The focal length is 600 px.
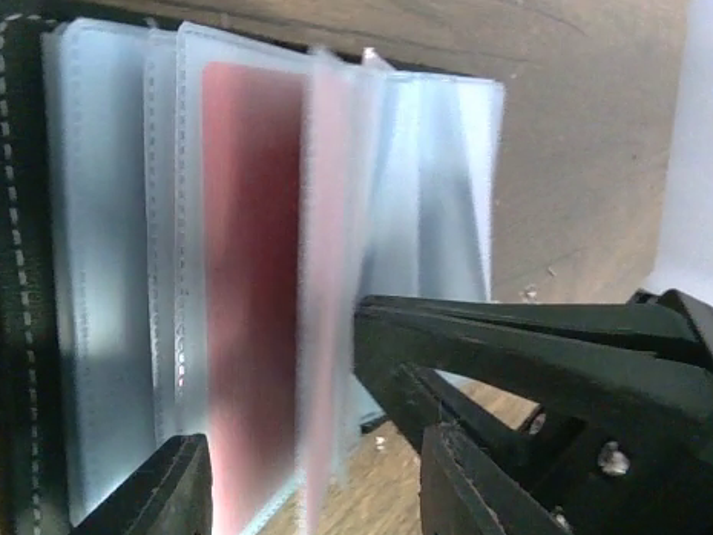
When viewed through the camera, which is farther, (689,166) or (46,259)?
(689,166)

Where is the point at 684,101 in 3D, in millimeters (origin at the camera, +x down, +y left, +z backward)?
(-165, -324, -610)

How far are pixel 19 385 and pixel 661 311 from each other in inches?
5.73

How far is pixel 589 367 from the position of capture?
0.124 meters

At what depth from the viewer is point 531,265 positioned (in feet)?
0.953

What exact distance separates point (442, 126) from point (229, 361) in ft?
0.274

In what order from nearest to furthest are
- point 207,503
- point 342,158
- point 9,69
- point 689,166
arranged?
point 9,69
point 207,503
point 342,158
point 689,166

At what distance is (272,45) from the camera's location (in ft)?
0.395

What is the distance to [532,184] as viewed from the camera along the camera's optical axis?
0.274m

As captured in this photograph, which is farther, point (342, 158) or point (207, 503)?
point (342, 158)

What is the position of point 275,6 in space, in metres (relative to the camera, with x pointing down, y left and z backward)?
(-0.054, 0.017, -0.123)

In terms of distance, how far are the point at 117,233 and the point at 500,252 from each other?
0.191 m

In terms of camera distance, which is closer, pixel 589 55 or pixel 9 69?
pixel 9 69

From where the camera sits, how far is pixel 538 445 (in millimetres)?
156

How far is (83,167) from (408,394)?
0.301ft

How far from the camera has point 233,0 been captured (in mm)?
113

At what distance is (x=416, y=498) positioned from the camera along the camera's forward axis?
22.3cm

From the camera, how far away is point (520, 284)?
0.282 meters

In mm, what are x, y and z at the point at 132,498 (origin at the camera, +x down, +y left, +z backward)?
(27, 26, -69)

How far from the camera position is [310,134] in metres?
0.121

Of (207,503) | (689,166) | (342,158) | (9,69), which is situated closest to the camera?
(9,69)

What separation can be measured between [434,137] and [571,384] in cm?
7.0

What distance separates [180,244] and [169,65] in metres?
0.029
